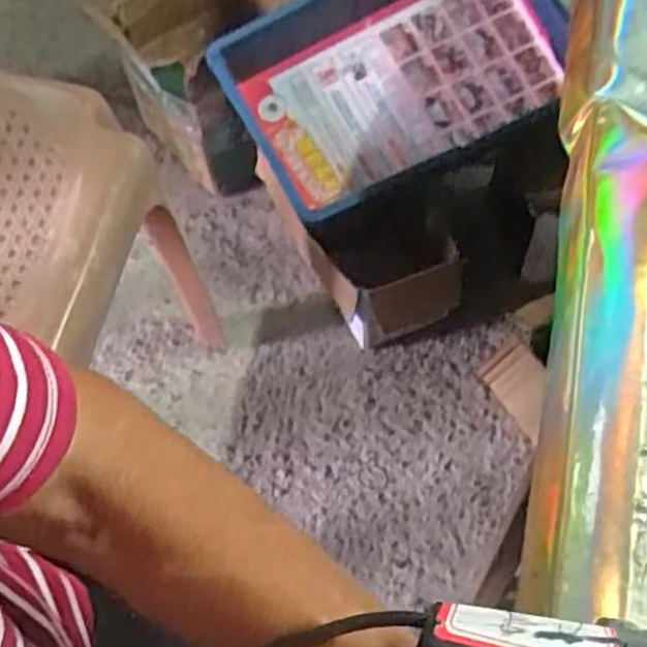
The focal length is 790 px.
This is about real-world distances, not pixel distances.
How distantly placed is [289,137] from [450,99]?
218mm

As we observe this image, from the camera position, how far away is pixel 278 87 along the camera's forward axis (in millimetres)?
1112

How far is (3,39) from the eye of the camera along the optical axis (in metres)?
1.427

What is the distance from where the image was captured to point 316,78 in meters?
1.110

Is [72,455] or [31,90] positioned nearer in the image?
[72,455]

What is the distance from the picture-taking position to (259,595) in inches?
10.14

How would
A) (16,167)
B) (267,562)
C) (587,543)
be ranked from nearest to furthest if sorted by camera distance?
(267,562) → (587,543) → (16,167)

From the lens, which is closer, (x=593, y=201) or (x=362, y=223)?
(x=593, y=201)

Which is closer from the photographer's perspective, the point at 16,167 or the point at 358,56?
the point at 16,167

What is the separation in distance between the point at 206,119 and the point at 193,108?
2.5 centimetres

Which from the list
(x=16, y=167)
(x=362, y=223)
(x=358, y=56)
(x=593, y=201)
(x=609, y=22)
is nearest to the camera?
(x=593, y=201)

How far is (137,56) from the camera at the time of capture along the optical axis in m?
1.129

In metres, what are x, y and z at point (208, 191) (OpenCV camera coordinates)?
(-0.167, -0.190, 1.242)

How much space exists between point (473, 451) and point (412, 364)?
149 mm

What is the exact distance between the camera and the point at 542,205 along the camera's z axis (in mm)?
1031

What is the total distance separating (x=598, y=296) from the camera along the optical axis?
19.73 inches

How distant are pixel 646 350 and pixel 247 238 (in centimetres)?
85.0

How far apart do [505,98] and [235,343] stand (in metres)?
0.489

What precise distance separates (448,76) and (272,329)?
0.413 metres

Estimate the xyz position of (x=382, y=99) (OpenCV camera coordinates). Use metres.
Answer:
(0.081, -0.286, 1.074)

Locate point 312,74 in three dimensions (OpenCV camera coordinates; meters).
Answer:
(-0.010, -0.325, 1.114)

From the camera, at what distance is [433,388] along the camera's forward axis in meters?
1.051

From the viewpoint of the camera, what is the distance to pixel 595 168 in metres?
0.554
